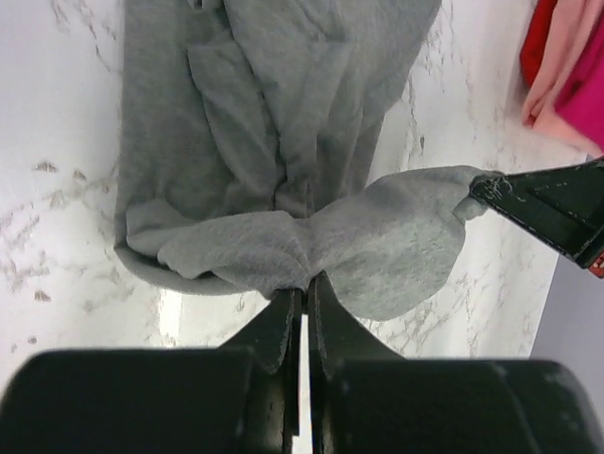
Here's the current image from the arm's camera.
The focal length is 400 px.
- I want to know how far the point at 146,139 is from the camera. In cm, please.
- Looks like 28.6 cm.
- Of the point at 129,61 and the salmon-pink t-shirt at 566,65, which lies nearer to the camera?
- The point at 129,61 is closer to the camera.
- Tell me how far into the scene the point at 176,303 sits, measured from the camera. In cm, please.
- 33.4 cm from the camera.
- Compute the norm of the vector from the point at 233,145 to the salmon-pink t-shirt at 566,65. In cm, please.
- 40.6 cm or so.
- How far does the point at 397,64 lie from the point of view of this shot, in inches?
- About 14.9 in.
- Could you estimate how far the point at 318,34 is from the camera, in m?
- About 0.322 m.
